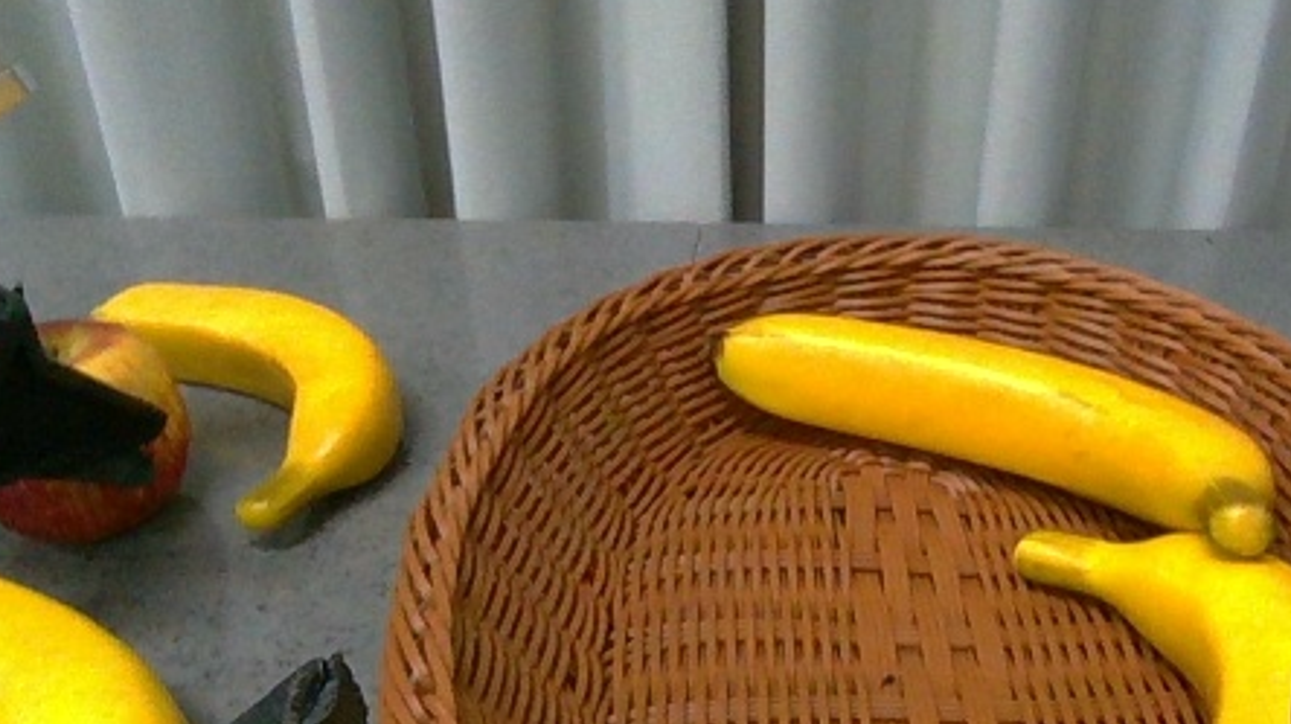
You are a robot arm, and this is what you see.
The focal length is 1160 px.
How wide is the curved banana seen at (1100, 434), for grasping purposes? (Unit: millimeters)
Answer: It measures about 39 millimeters.
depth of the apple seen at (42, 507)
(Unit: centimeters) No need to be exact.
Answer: That's 37 centimeters.
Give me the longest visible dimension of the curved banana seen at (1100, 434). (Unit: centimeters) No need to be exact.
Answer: Around 18 centimeters, longest side.
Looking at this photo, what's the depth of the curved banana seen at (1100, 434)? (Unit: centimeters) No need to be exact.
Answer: Close to 35 centimeters.
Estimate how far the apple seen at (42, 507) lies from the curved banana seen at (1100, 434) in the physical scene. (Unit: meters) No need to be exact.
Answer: I'd say 0.33 meters.
